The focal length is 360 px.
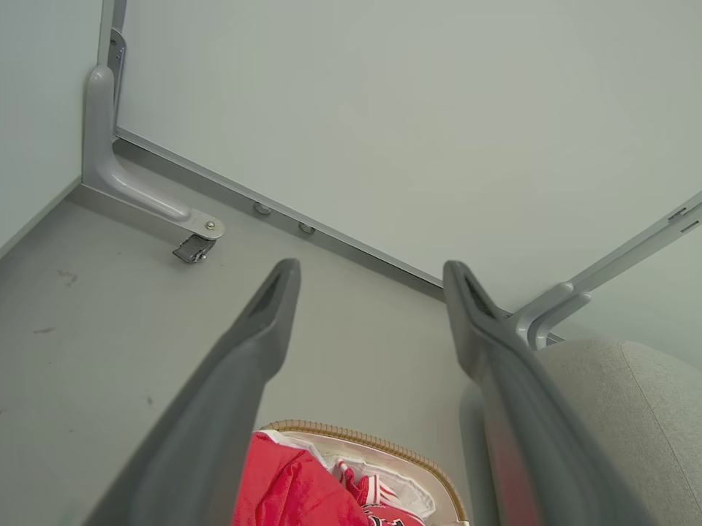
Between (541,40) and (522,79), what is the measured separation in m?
0.054

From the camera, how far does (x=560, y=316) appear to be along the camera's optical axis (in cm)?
87.4

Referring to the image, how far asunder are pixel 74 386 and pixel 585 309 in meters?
1.012

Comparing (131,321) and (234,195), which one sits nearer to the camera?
(131,321)

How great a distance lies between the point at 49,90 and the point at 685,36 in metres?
0.775

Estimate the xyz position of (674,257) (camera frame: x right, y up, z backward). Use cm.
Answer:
(69.2, 1.1, -72.2)

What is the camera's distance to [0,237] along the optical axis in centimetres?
38.9

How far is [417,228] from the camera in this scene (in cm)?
71.6

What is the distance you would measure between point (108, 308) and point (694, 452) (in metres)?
0.792

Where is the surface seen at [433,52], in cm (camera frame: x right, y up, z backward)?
(11.5, 29.5, -48.1)

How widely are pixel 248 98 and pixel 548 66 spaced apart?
444mm

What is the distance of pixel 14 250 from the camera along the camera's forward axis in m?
0.486

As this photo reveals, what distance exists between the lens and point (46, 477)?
1.245ft

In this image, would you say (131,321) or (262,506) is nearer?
(262,506)

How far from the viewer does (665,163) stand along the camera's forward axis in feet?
1.889

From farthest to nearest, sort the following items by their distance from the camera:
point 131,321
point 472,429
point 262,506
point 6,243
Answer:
point 472,429 → point 131,321 → point 6,243 → point 262,506

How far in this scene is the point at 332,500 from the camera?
0.349 meters

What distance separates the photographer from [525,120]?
1.774ft

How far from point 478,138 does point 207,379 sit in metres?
0.596

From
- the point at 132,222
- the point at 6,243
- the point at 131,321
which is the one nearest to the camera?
the point at 6,243

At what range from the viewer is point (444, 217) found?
689 millimetres

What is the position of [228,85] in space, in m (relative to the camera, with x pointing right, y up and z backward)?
(-0.185, 0.270, -0.535)
